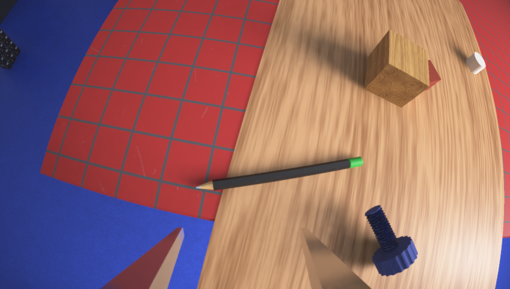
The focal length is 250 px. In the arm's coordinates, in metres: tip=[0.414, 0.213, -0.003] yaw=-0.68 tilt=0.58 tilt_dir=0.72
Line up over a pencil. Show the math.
Pencil: at (281, 174)
Going straight down, the gripper lands at: (238, 230)
Offset right in the image ≈ 0.033 m
Offset up in the image ≈ 0.043 m
Image right, in the arm's axes = (cos(yaw), sin(yaw)) = (cos(-0.68), sin(-0.68)) = (0.778, -0.629)
Image up, in the arm's axes = (-sin(yaw), cos(yaw)) = (0.629, 0.778)
Move = offset right × image right + offset up × image up = 0.033 × (0.778, -0.629) + 0.043 × (0.629, 0.778) = (0.053, 0.013) m
Target = tip + move = (0.414, 0.213) + (0.053, 0.013) = (0.467, 0.226) m
Length of the move = √(0.053² + 0.013²) = 0.055 m
Lined up already (within 0.02 m)? 0.055 ≥ 0.02, so no
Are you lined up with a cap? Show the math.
Cap: at (476, 62)
Going straight down, the gripper lands at: (238, 230)
Offset right in the image ≈ 0.363 m
Offset up in the image ≈ 0.208 m
Image right, in the arm's axes = (cos(yaw), sin(yaw)) = (cos(-0.68), sin(-0.68)) = (0.778, -0.629)
Image up, in the arm's axes = (-sin(yaw), cos(yaw)) = (0.629, 0.778)
Move = offset right × image right + offset up × image up = 0.363 × (0.778, -0.629) + 0.208 × (0.629, 0.778) = (0.413, -0.067) m
Target = tip + move = (0.414, 0.213) + (0.413, -0.067) = (0.827, 0.146) m
Length of the move = √(0.413² + (-0.067)²) = 0.418 m
Lined up (within 0.02 m)? 0.418 ≥ 0.02, so no
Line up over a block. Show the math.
Block: at (397, 70)
Going straight down, the gripper lands at: (238, 230)
Offset right in the image ≈ 0.139 m
Offset up in the image ≈ 0.130 m
Image right, in the arm's axes = (cos(yaw), sin(yaw)) = (cos(-0.68), sin(-0.68)) = (0.778, -0.629)
Image up, in the arm's axes = (-sin(yaw), cos(yaw)) = (0.629, 0.778)
Move = offset right × image right + offset up × image up = 0.139 × (0.778, -0.629) + 0.130 × (0.629, 0.778) = (0.190, 0.014) m
Target = tip + move = (0.414, 0.213) + (0.190, 0.014) = (0.604, 0.227) m
Length of the move = √(0.190² + 0.014²) = 0.191 m
Lined up already (within 0.02 m)? 0.191 ≥ 0.02, so no
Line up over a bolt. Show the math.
Bolt: at (392, 249)
Going straight down, the gripper lands at: (238, 230)
Offset right in the image ≈ 0.123 m
Offset up in the image ≈ -0.024 m
Image right, in the arm's axes = (cos(yaw), sin(yaw)) = (cos(-0.68), sin(-0.68)) = (0.778, -0.629)
Image up, in the arm's axes = (-sin(yaw), cos(yaw)) = (0.629, 0.778)
Move = offset right × image right + offset up × image up = 0.123 × (0.778, -0.629) + (-0.024) × (0.629, 0.778) = (0.081, -0.096) m
Target = tip + move = (0.414, 0.213) + (0.081, -0.096) = (0.495, 0.117) m
Length of the move = √(0.081² + (-0.096)²) = 0.126 m
Lined up already (within 0.02 m)? 0.126 ≥ 0.02, so no
